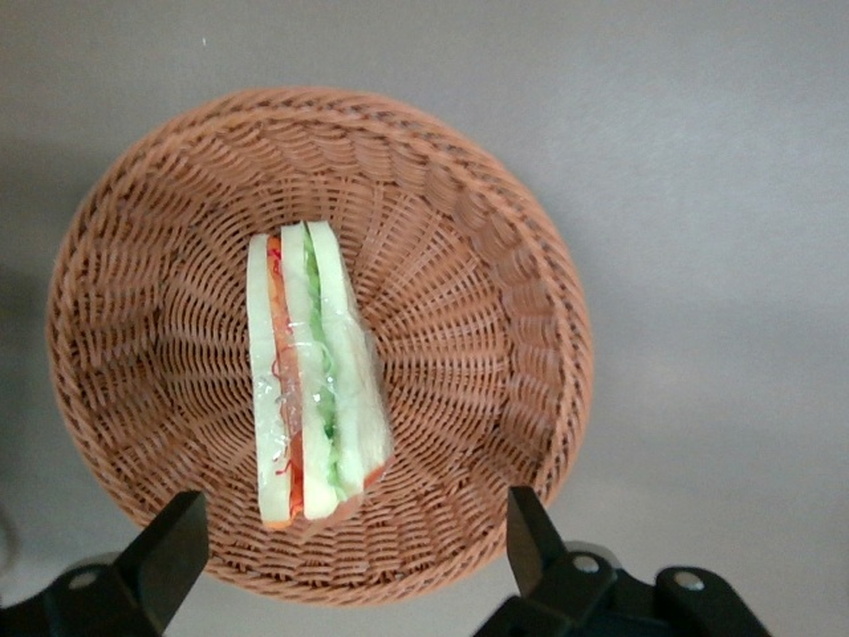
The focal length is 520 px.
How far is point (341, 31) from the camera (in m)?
0.28
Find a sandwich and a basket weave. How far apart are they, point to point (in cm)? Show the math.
Sandwich: pixel (320, 412), depth ≈ 22.6 cm
Basket weave: pixel (467, 285), depth ≈ 29.8 cm
Gap across the image ≈ 9.3 cm
Depth gap = 29.8 − 22.6 = 7.2 cm
Total distance = √(gap across the image² + depth gap²) = √(9.3² + 7.2²) = 11.8 cm
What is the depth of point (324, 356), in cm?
24.0
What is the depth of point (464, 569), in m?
0.30
